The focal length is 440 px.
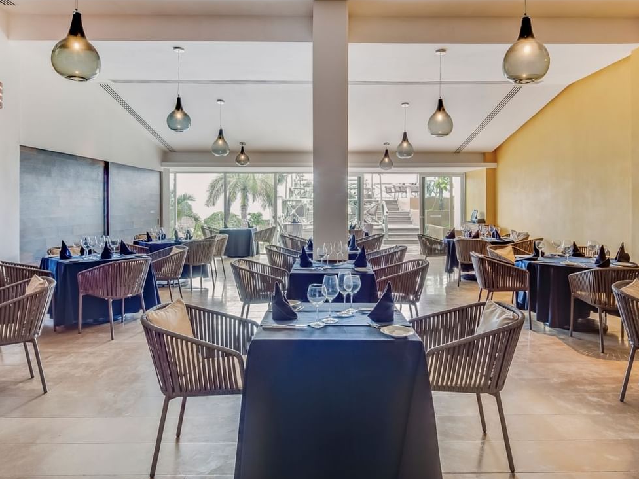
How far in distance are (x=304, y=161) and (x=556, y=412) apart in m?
9.45

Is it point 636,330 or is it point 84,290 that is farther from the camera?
point 84,290

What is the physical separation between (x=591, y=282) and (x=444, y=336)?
94.3 inches

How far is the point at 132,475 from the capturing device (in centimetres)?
231

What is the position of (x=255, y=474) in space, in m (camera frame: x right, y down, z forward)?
(-0.28, 1.04, 2.00)

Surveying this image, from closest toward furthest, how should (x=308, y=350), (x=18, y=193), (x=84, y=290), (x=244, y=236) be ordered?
(x=308, y=350) < (x=84, y=290) < (x=18, y=193) < (x=244, y=236)

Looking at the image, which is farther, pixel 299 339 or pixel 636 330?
pixel 636 330

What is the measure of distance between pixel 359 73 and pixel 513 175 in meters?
5.62

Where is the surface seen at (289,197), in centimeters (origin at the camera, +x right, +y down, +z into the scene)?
(-92, -132, 1372)

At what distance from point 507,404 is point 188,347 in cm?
218

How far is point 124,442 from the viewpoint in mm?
2625

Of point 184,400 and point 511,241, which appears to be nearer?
point 184,400

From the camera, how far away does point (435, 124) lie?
19.0 feet

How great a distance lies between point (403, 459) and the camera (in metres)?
2.03

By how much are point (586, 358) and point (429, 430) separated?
8.99ft

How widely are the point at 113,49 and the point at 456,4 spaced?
4317 millimetres

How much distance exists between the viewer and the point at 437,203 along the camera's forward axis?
13790 mm

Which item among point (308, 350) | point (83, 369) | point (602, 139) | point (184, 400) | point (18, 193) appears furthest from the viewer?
point (602, 139)

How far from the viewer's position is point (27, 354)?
343 cm

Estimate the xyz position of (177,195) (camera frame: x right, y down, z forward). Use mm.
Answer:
(-4302, -1346, 13479)

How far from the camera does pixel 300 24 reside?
536 cm

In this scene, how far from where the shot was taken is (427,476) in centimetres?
199

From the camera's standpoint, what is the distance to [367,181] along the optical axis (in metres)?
13.6
